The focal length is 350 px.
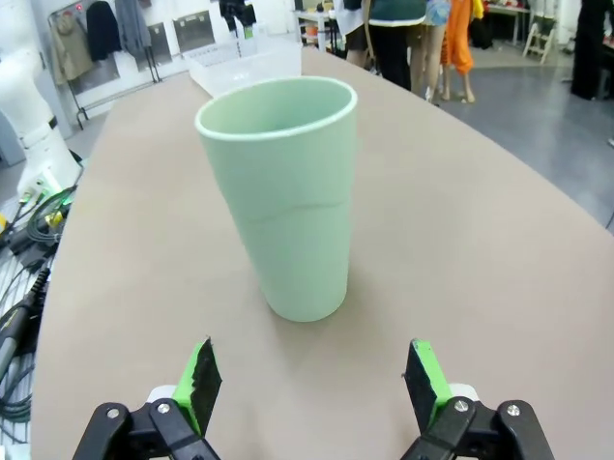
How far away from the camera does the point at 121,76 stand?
10.619ft

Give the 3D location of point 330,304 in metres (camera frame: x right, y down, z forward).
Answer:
(0.017, 0.055, 0.253)

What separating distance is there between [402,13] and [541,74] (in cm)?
303.0

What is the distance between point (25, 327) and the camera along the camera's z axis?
412mm

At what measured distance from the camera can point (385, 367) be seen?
0.737ft

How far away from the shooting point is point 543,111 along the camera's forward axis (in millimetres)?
2469

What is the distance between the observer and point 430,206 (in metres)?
0.348

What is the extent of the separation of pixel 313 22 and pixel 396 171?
9.650 ft

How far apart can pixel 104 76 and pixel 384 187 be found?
397.3 cm

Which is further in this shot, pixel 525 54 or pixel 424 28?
pixel 525 54

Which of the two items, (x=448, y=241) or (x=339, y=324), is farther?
(x=448, y=241)

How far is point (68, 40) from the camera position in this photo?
265.1cm

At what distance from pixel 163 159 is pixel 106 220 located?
14.1 cm

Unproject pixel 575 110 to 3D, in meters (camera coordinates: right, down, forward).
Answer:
(2.556, -1.171, 2.501)

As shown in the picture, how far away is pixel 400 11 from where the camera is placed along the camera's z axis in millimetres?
1518

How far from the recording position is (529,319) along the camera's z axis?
0.766 feet

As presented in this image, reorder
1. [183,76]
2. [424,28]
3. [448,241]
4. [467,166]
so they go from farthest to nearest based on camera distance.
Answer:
[424,28]
[183,76]
[467,166]
[448,241]

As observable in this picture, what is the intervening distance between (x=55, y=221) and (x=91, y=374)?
0.569m

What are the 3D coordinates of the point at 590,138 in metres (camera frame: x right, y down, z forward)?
(2.285, -0.767, 2.100)

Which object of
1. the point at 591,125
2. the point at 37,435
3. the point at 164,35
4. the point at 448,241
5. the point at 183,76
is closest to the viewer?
the point at 37,435

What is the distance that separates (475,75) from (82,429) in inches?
154.32

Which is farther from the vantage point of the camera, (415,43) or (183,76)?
(415,43)

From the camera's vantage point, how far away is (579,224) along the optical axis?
0.303 meters
